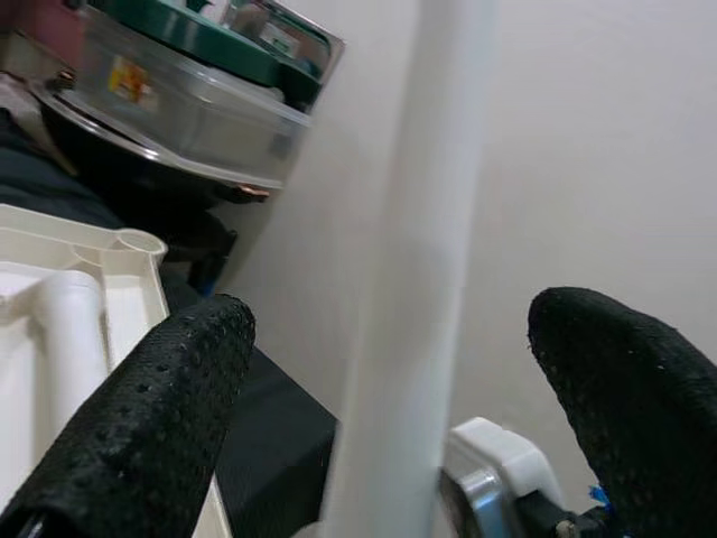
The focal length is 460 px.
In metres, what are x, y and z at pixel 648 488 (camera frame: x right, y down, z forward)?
(0.043, 0.033, 0.068)

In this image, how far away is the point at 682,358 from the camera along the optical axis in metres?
0.068

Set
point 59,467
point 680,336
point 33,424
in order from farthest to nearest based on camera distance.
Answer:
point 33,424, point 680,336, point 59,467

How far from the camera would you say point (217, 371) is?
3.15 inches

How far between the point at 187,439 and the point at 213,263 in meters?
0.745

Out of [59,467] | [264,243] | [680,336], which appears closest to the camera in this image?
[59,467]

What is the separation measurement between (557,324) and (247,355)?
6.5cm

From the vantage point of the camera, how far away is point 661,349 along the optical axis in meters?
0.070

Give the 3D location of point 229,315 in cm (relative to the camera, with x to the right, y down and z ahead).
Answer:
(-2.6, 0.9, 8.9)

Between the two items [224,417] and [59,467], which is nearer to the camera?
[59,467]

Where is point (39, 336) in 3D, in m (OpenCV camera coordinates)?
(-0.217, 0.046, 0.308)

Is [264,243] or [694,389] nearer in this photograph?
[694,389]

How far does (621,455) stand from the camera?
0.241 feet

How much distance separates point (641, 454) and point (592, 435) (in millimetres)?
12

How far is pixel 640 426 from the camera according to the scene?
0.070 m

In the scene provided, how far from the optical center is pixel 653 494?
0.221 feet

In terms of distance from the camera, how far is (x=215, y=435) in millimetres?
77

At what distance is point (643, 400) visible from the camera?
0.069m

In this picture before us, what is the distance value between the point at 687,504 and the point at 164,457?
0.232 feet

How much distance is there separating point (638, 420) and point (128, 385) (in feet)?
0.247

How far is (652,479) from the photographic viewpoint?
67 millimetres
